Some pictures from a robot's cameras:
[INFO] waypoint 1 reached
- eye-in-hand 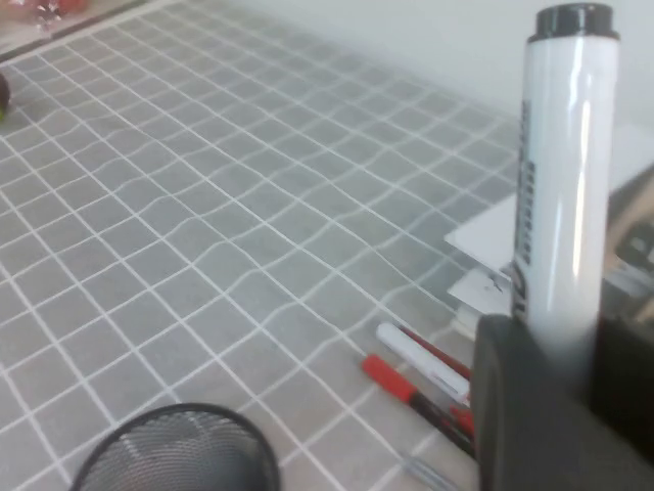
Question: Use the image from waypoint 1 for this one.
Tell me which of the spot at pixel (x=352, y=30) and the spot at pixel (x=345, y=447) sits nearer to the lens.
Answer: The spot at pixel (x=345, y=447).

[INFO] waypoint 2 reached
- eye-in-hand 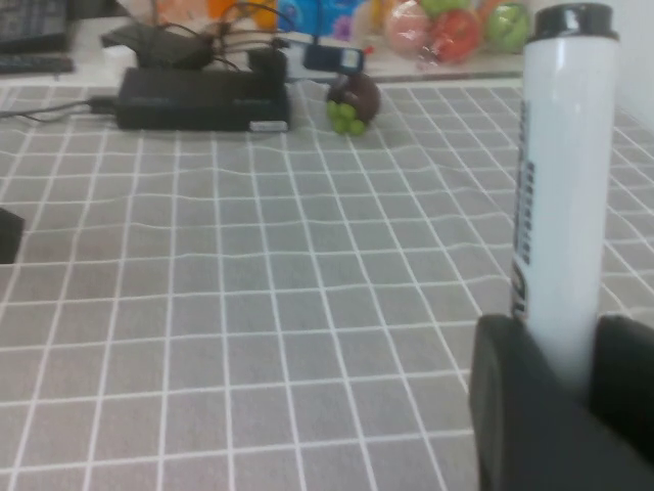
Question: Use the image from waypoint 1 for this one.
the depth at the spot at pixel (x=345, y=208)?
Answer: About 22.2 inches.

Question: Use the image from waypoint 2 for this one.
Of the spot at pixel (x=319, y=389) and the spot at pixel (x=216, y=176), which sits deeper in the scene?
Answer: The spot at pixel (x=216, y=176).

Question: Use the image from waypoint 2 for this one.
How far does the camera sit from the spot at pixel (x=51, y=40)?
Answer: About 33.3 inches.

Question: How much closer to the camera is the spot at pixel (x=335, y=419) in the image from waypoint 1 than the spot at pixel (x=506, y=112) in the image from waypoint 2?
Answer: 16.1 inches.

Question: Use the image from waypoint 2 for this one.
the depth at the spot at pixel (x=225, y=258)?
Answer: About 19.3 inches.

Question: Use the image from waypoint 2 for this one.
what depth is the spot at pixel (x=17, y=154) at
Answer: About 23.6 inches.

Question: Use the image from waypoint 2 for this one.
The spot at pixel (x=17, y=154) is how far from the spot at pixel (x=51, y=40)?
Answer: About 12.7 inches.

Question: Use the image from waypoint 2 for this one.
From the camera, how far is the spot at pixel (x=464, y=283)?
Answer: About 19.2 inches.

